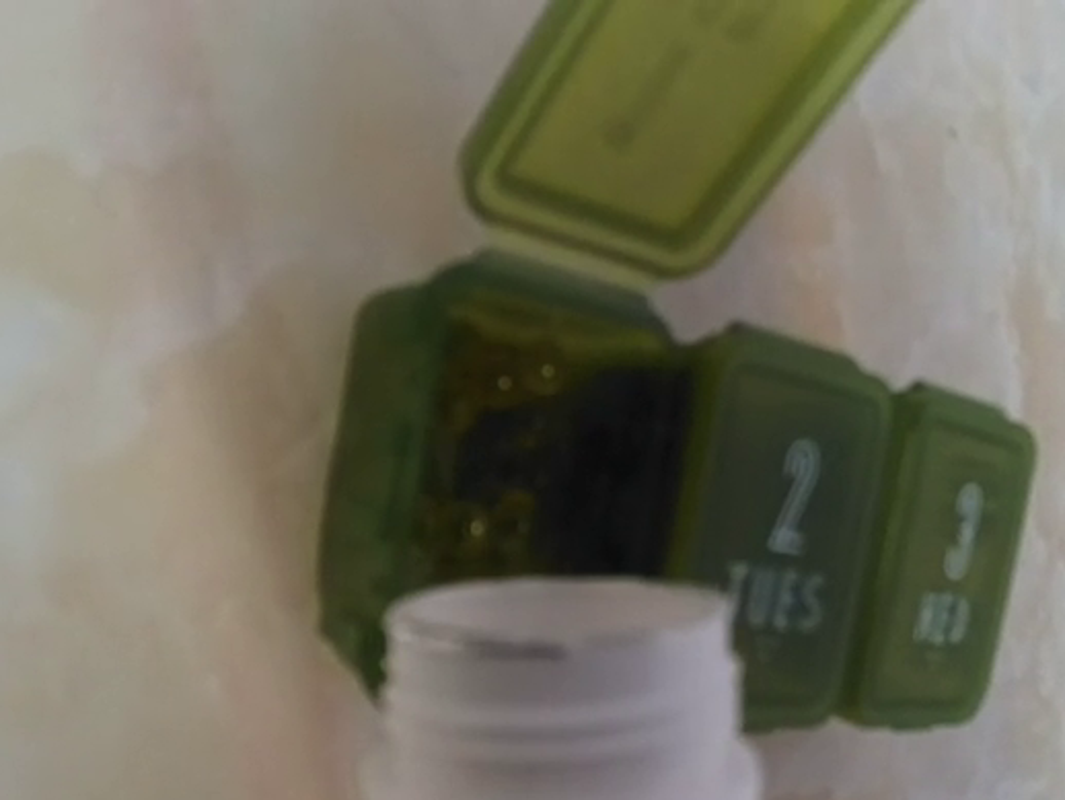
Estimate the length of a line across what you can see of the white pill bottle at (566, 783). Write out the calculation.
Actual span ≈ 2.8 cm
Edge pixels: (362, 783), (759, 783)
Apparent span = 759 − 362 = 397 px
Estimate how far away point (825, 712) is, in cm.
11.4
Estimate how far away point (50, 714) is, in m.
0.09
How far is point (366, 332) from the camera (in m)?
0.10
